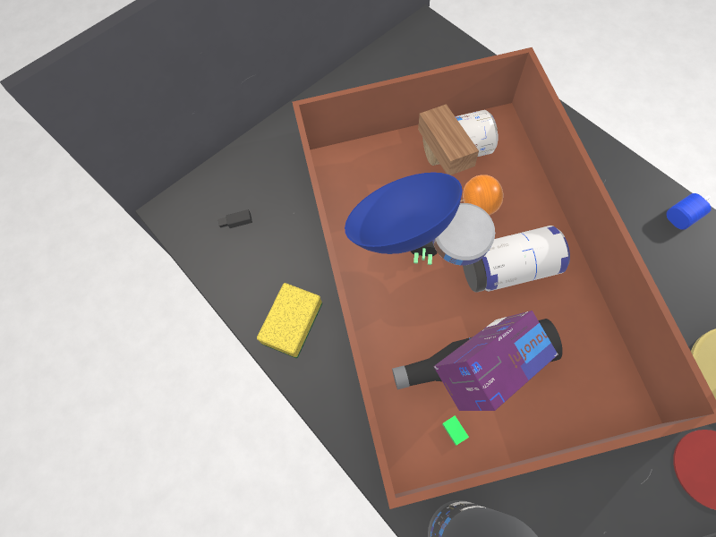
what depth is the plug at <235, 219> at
82.4 centimeters
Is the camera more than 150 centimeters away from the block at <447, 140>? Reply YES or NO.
NO
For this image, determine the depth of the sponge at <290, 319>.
73.1 centimeters
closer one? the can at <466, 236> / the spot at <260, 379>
the can at <466, 236>
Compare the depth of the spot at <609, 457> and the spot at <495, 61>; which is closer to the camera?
the spot at <609, 457>
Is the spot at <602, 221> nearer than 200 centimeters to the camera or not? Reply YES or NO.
YES
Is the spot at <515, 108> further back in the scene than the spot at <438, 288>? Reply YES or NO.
YES
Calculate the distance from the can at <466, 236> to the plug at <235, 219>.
38.6 centimeters
